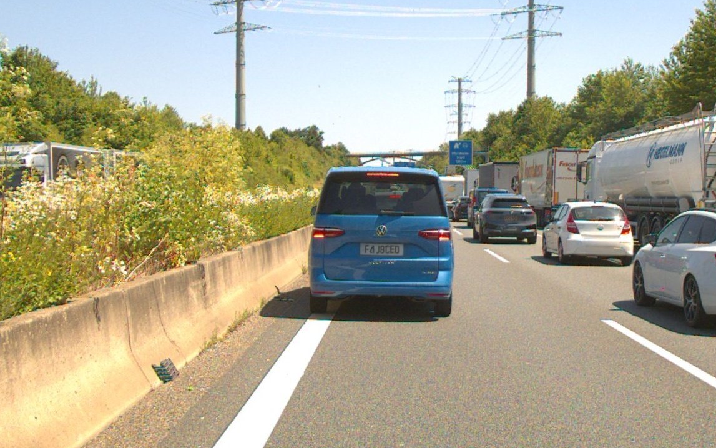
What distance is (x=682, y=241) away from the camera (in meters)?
13.4

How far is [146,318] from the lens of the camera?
26.9 feet

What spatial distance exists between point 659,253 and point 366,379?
7004 millimetres

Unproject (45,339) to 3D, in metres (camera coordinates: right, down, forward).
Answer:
(-1.83, 0.64, 6.02)

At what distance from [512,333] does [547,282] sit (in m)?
7.68

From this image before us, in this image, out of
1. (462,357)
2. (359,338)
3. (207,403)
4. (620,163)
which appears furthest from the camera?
(620,163)

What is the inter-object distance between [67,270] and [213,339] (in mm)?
3708

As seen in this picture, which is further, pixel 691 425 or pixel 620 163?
pixel 620 163

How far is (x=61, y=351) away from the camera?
6257 mm

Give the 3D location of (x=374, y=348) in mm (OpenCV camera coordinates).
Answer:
(165, 1210, 10294)

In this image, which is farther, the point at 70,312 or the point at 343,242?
the point at 343,242

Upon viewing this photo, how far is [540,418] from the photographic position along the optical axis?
706cm

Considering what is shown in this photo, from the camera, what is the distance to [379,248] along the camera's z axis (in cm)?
1259

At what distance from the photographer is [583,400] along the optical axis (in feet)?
25.4

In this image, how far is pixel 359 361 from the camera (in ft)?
30.8

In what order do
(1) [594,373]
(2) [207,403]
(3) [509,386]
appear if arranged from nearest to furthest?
(2) [207,403]
(3) [509,386]
(1) [594,373]

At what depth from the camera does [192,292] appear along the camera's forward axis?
1006 centimetres

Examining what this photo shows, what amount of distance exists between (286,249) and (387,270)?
5820mm

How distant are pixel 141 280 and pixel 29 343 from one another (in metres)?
3.03

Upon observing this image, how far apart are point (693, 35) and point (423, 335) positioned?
2509 inches

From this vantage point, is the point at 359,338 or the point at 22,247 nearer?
the point at 22,247

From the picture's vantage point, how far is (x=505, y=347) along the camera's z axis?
412 inches

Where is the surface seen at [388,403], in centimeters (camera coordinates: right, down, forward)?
(23, 129, 763)
